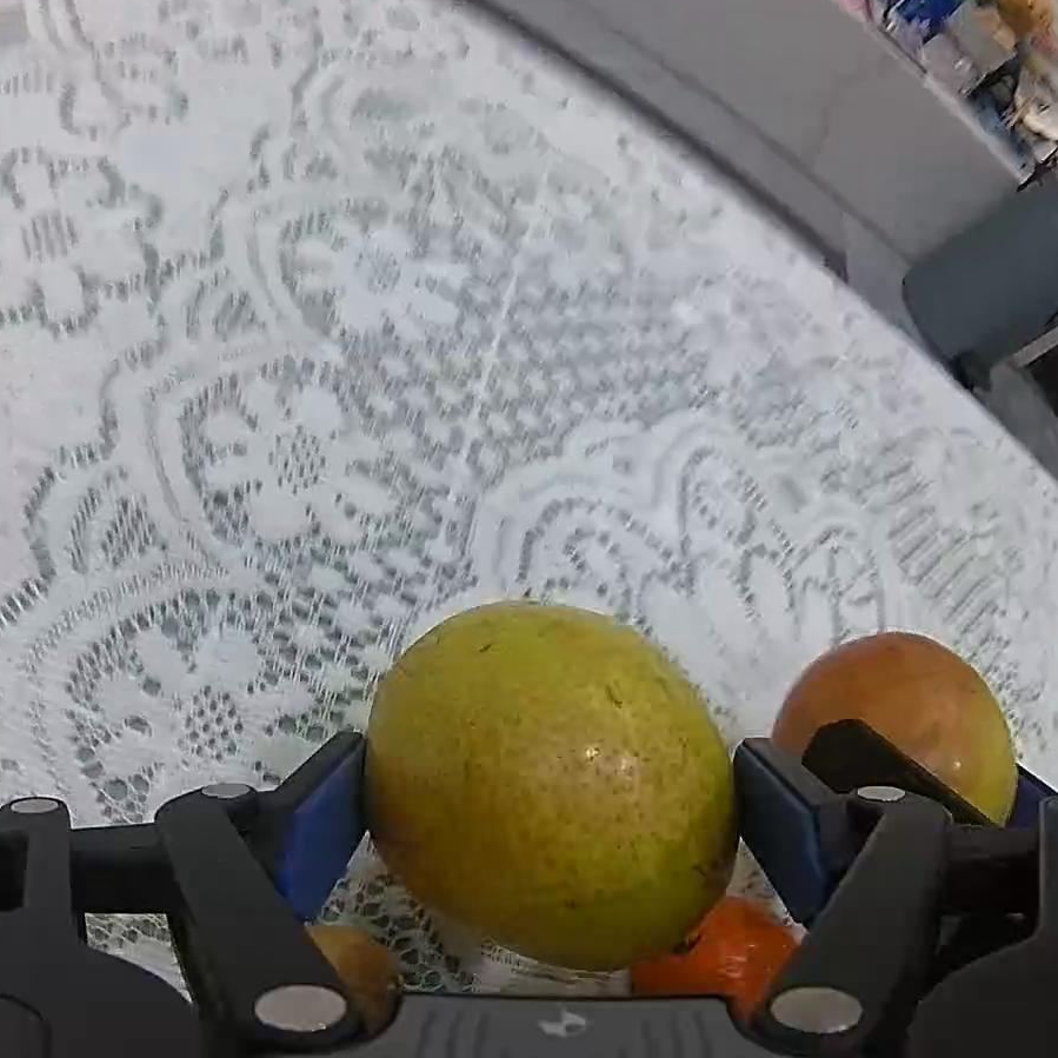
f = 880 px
Identify whichever of the orange and the yellow-green mango lies farther from the camera. Use a full sentence.
=> Between the yellow-green mango and the orange, the one that lies farther from the camera is the orange.
Would you say the yellow-green mango is wider than 5 inches?
=> no
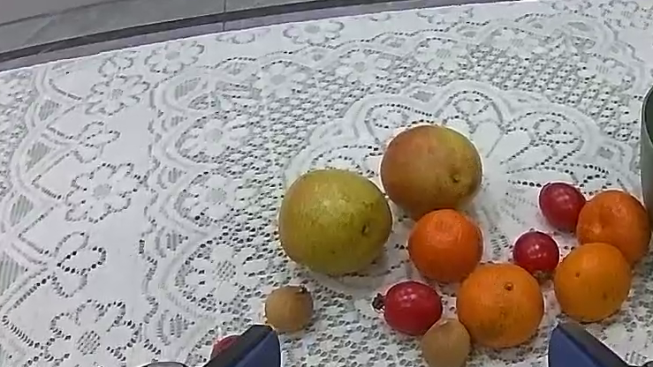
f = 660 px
Would you say the yellow-green pear located at column 335, row 220 is wider than 1.9 inches?
=> yes
